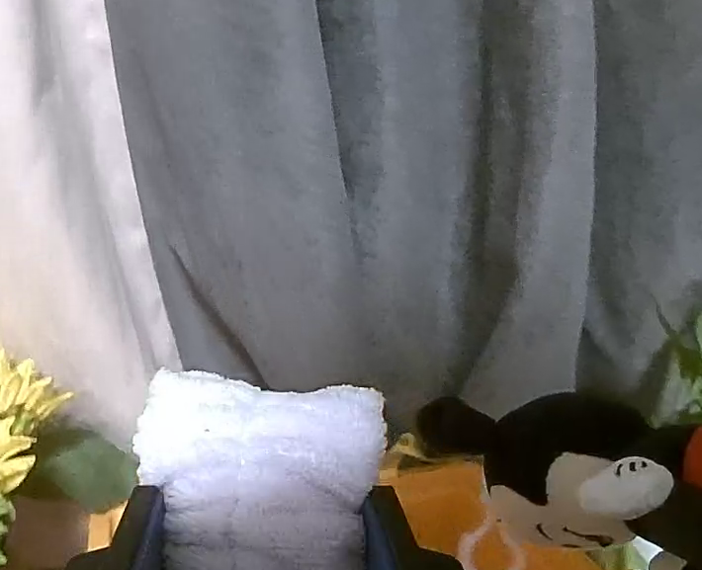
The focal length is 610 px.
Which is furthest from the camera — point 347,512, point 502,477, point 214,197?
point 214,197

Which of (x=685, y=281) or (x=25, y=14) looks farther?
(x=685, y=281)

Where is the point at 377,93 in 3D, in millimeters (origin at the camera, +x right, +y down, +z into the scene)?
(19, -126, 388)

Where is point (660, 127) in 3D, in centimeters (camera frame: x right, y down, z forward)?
(25.4, -13.1, 44.0)

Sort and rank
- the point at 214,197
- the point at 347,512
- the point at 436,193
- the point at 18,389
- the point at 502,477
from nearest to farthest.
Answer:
1. the point at 347,512
2. the point at 502,477
3. the point at 18,389
4. the point at 214,197
5. the point at 436,193

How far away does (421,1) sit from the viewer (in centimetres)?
39.2

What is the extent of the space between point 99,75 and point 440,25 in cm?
25.1

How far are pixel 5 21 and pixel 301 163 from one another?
0.208m

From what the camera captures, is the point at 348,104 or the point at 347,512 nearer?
the point at 347,512

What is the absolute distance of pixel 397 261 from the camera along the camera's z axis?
0.429 metres

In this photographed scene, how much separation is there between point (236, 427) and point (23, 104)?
0.299 meters

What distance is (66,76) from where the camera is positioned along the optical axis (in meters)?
0.376

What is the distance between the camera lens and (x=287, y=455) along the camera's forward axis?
0.376ft

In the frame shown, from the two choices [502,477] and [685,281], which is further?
[685,281]

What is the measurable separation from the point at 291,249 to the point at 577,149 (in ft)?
0.684

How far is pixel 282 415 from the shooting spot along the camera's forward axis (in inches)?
4.70

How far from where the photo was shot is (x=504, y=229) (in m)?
0.431

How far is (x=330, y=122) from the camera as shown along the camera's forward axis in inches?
14.80

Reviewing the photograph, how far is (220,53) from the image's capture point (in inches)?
14.29

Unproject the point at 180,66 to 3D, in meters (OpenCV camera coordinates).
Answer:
(-0.109, -0.148, 0.378)

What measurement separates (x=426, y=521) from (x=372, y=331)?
0.492 feet

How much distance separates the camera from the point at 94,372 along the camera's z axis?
0.382m

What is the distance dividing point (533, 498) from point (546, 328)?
0.825ft
